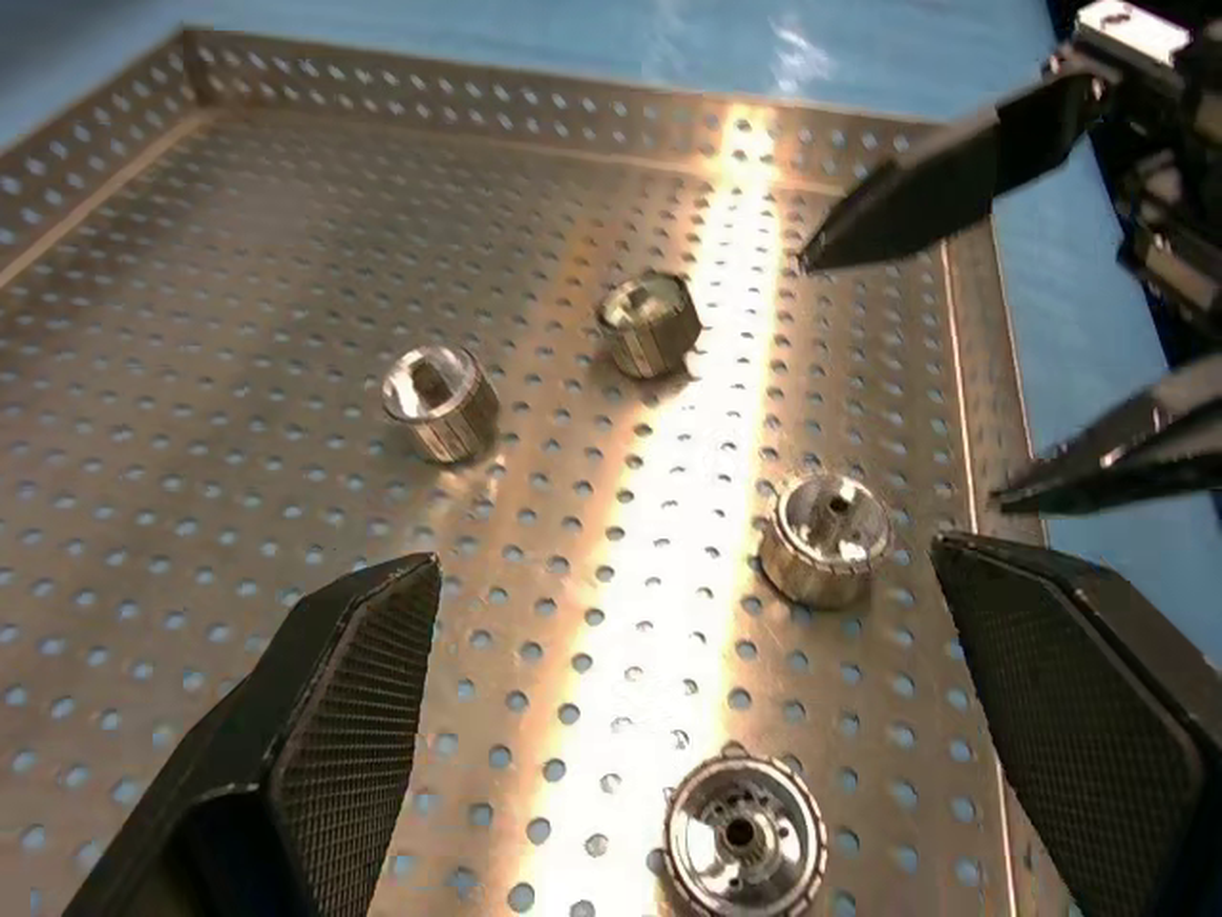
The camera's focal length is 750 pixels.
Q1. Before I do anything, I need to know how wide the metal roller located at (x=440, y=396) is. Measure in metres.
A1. 0.032 metres

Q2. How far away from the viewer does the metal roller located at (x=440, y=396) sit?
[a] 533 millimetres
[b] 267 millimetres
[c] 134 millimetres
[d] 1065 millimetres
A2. b

